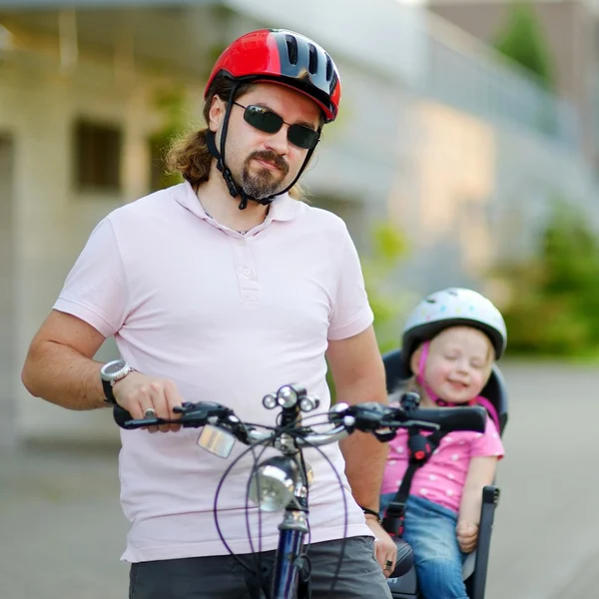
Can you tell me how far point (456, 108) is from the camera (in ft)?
126

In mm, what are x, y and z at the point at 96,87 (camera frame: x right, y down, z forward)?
(-1807, -1887, 18974)

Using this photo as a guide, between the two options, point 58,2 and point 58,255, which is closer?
point 58,2

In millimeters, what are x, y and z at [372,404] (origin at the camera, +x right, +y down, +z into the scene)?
(155, 222, 4496)

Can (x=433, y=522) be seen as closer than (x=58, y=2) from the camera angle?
Yes

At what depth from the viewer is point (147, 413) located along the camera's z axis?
4246 mm

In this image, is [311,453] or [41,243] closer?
[311,453]

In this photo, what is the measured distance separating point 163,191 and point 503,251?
40.7m

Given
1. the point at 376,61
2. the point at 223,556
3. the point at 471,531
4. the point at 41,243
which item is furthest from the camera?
the point at 376,61

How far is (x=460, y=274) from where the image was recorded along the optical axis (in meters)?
38.6

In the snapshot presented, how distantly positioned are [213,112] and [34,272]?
13.1 meters

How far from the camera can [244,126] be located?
16.5ft

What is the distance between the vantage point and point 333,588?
480 cm

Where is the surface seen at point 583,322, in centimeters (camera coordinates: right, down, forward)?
(531, 44, 3990)

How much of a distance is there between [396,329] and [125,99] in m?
3.26

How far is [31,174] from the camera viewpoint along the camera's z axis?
59.1 ft

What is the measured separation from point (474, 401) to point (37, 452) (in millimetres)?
10542

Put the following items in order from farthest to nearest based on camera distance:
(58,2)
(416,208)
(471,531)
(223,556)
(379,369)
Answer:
(416,208)
(58,2)
(471,531)
(379,369)
(223,556)

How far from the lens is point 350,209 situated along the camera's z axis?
29.8 meters

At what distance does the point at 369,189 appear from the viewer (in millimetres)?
30117

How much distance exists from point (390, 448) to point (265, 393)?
2.68 m

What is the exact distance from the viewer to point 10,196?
1788 centimetres

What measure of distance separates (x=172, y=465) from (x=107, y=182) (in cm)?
1523
